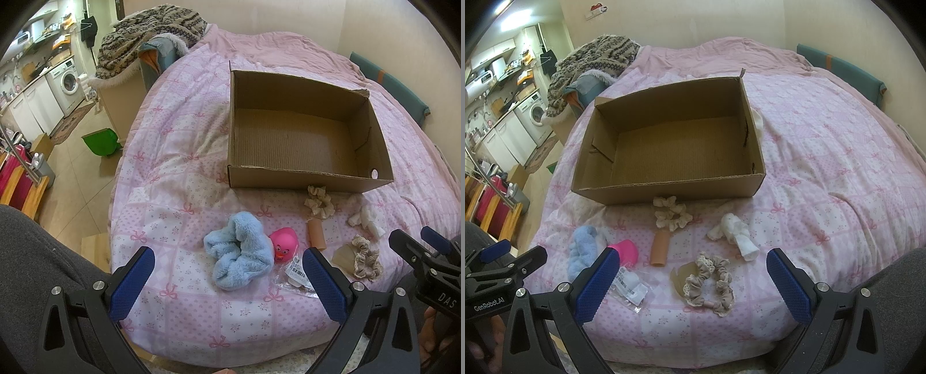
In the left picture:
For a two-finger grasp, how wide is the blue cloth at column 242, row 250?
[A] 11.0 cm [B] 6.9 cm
[B] 6.9 cm

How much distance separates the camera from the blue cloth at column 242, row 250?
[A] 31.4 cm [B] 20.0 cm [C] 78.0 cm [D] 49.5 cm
[B] 20.0 cm

